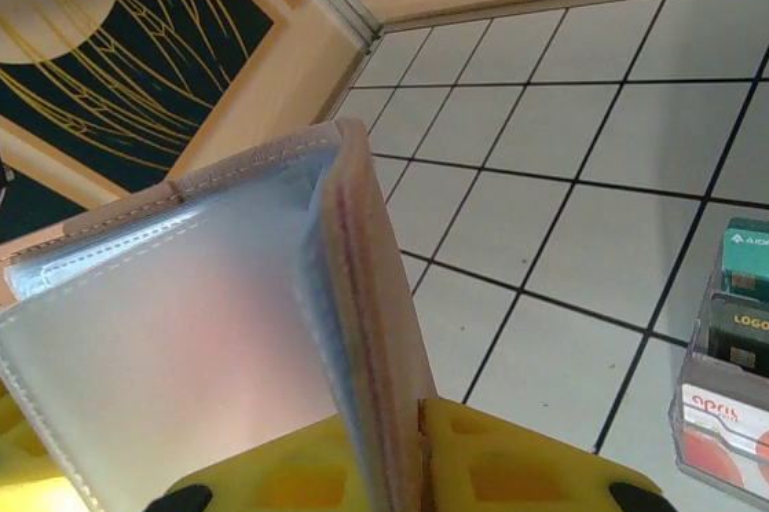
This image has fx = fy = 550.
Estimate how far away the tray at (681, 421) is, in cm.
27.2
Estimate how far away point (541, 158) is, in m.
0.469
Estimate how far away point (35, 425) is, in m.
0.107
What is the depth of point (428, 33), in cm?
69.9
